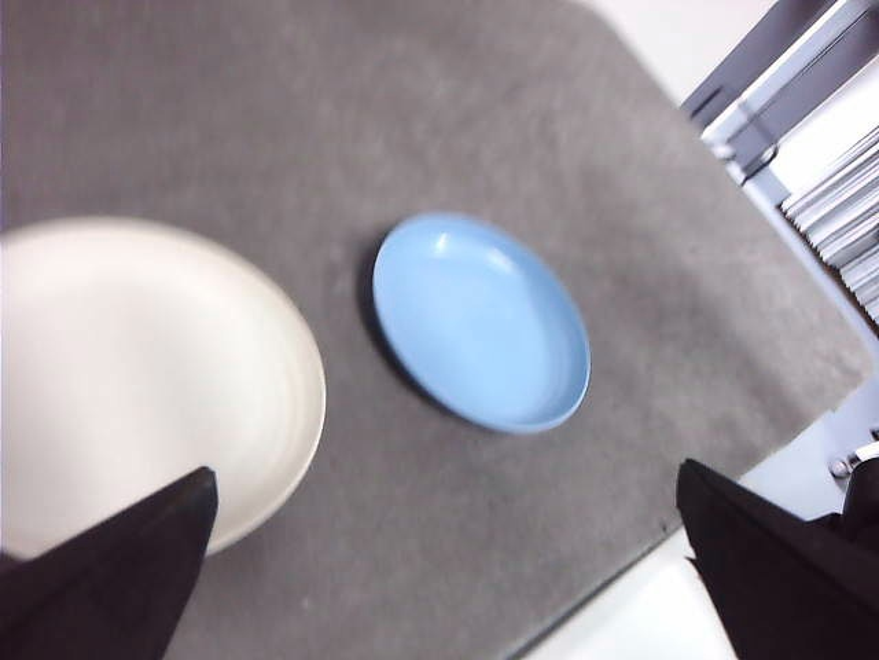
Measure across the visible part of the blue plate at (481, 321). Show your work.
Physical size ≈ 19.6 cm
Edges: (378, 250), (583, 399)
Size in the image = √((583 - 378)² + (399 - 250)²) = 253 px
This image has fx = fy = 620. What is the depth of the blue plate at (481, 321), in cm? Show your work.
Depth = focal length · physical size / size in the image = 620 · 19.6 / 253 = 48.0 cm
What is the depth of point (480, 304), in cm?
52.1
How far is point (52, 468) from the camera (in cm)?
30.5
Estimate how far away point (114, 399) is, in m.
0.34
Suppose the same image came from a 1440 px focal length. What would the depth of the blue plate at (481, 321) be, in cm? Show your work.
Depth = focal length · physical size / size in the image = 1440 · 19.6 / 253 = 111.6 cm
